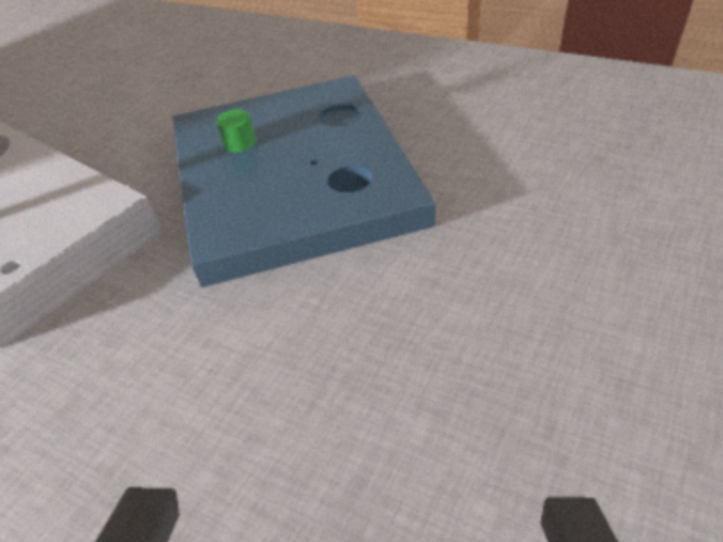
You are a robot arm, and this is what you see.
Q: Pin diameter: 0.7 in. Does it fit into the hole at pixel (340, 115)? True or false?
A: True.
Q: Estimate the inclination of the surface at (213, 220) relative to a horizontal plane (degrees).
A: Approximately 0°.
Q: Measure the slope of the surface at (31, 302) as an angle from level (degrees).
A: Approximately 90°.
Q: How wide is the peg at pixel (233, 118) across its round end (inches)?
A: Approximately 0.7 in.
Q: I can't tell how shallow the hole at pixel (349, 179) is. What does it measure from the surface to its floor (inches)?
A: Approximately 0.4 in.
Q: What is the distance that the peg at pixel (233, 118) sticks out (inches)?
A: Approximately 0.6 in.
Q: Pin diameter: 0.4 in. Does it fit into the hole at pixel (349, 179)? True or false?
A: True.
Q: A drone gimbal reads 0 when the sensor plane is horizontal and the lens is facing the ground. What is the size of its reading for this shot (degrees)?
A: Approximately 46°.
